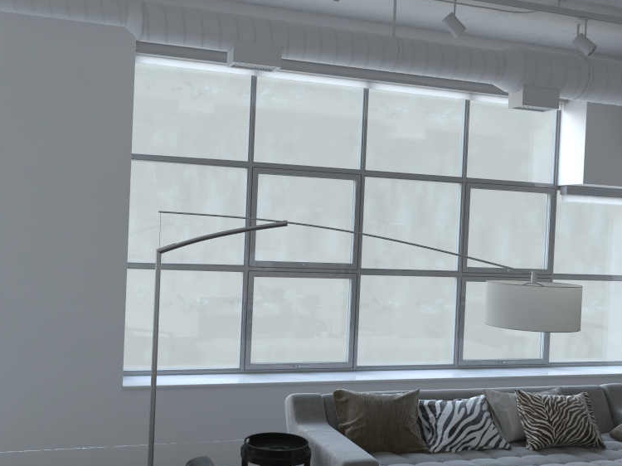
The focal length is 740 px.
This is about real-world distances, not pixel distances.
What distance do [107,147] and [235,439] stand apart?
2182mm

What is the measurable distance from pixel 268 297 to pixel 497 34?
15.5 m

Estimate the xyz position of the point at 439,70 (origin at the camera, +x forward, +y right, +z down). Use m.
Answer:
(4.85, 0.84, -1.07)

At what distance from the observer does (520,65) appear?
4979 mm

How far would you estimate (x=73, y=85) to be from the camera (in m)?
4.72

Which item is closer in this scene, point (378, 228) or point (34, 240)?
point (34, 240)

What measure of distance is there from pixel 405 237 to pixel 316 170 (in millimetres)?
18635

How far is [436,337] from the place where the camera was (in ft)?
79.3

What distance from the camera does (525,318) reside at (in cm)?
327

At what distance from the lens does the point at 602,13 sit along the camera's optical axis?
5.03 meters

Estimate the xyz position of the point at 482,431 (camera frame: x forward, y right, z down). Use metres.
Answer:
(4.43, 1.03, 1.20)

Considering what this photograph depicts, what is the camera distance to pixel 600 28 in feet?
17.7

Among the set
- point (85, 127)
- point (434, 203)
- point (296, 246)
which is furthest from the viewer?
point (434, 203)

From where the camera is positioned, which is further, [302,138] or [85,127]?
[302,138]

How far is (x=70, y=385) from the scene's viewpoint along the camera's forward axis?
473 centimetres

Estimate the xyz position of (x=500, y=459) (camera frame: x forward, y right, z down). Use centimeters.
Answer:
(425, 109, 131)

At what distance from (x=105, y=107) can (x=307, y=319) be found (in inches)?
684

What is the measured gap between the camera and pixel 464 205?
239 inches

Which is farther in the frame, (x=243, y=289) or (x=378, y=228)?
(x=378, y=228)

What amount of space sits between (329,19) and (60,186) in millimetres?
2215

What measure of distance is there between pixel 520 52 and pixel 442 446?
2642mm

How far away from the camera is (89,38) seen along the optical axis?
475 centimetres

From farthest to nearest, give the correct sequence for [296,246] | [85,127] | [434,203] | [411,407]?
1. [434,203]
2. [296,246]
3. [85,127]
4. [411,407]
